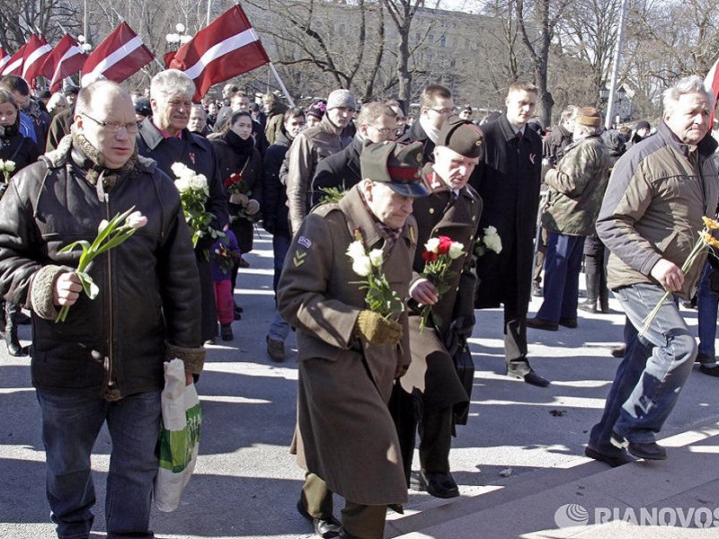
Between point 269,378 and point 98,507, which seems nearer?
point 98,507

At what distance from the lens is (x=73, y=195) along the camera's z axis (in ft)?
10.3

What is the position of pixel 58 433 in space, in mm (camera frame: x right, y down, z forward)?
(-1223, 667, 3271)

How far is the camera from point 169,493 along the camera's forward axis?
3.42 meters

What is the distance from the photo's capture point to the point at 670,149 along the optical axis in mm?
4723

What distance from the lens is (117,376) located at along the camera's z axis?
10.6ft

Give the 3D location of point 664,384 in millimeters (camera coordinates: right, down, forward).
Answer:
(1713, 648, 4516)

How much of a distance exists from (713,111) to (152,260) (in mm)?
3701

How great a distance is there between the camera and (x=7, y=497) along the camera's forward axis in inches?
163

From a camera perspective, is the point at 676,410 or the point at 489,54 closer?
the point at 676,410

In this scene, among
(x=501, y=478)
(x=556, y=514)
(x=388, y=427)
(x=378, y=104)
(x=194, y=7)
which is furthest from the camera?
(x=194, y=7)

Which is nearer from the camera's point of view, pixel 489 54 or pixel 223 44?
pixel 223 44

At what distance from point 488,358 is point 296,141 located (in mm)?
2595

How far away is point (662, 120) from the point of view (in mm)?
4914

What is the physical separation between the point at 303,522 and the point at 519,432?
6.72 ft

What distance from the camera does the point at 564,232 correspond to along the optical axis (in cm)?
841

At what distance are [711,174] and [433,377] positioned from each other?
7.19ft

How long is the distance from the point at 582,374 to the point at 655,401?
2.48 meters

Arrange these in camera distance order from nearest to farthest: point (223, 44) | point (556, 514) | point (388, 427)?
point (388, 427)
point (556, 514)
point (223, 44)

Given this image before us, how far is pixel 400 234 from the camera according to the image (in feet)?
12.1

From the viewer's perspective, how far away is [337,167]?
19.7 ft

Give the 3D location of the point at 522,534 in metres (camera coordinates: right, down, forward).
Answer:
(0.79, 1.28, 3.89)

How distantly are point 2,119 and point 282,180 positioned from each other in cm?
245
